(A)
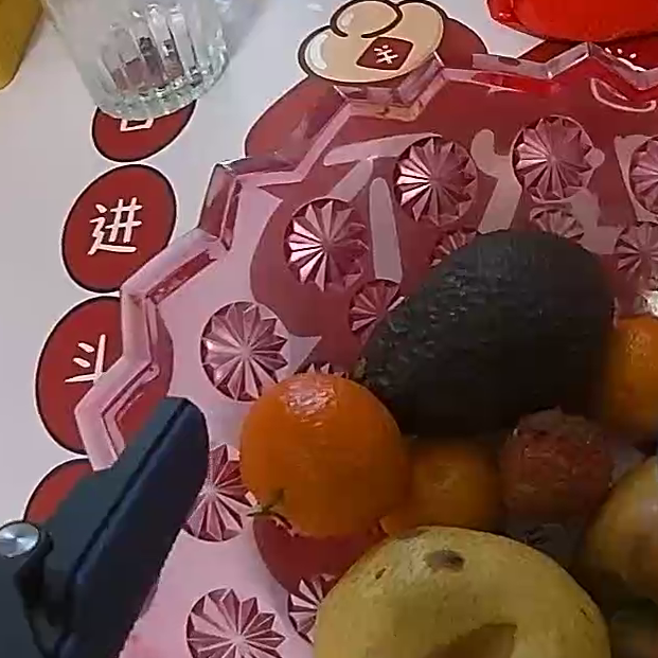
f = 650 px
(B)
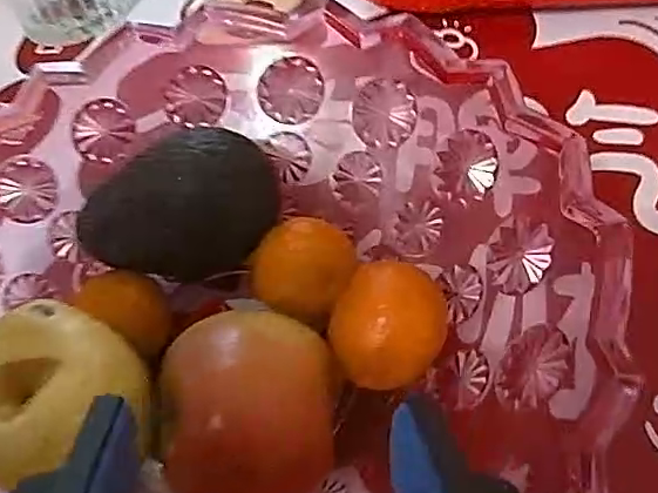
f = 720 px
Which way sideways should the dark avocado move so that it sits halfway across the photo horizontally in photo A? left
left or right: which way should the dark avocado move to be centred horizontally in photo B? right
